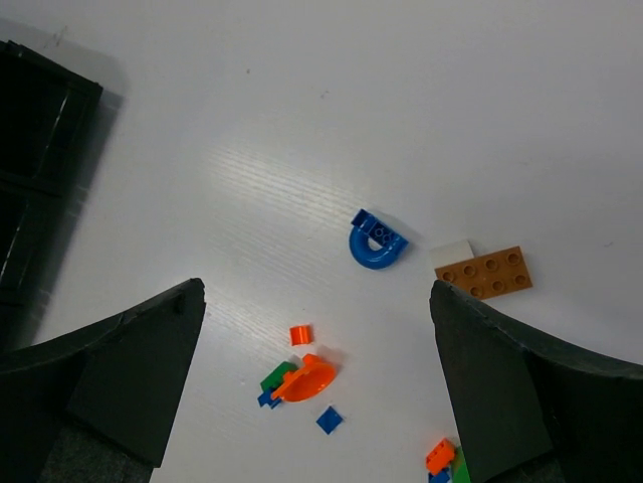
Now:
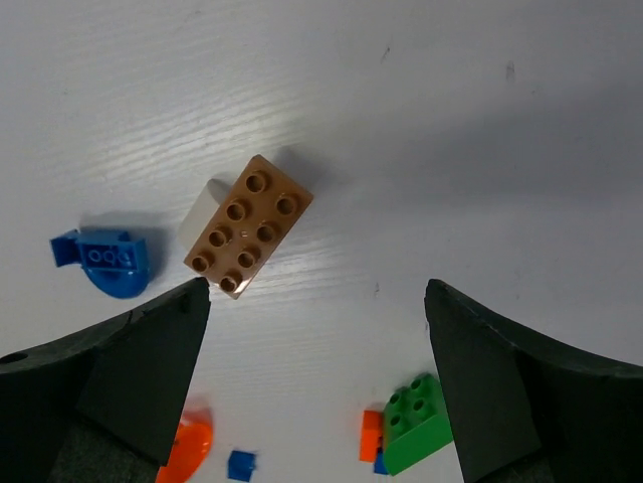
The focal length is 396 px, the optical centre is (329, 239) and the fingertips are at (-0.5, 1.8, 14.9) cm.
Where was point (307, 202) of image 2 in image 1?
[529, 286]
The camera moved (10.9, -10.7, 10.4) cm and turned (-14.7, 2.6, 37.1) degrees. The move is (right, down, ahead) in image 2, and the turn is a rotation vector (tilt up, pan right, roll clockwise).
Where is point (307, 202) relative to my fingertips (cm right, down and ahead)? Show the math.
Match in image 1: (529, 286)
Lens distortion: small
Without the rotation = (529, 286) rotated by (14.7, -2.6, -37.1) degrees = (471, 63)
Shift in x = 471 - 307 = 164 px
Pixels from centre = 471 - 329 = 142 px
Depth = (focal length * move right - pixels from centre * move ahead) / shift = (396 * 10.9 - 142 * 10.4) / 164 = (4316.4 - 1476.8) / 164 = 2839.6 / 164 = 17.3 cm
Right of the camera = (x - centre x) * depth / focal length = (307 - 329) * 17.3 / 396 = -1.0 cm
Down from the camera = (y - centre y) * depth / focal length = (202 - 239) * 17.3 / 396 = -1.6 cm
Offset = (right, down, depth) - fingertips = (-1.0, -1.6, 17.3) - (-0.5, 1.8, 14.9) = (-0.5, -3.4, 2.4) cm
Between the fingers? no
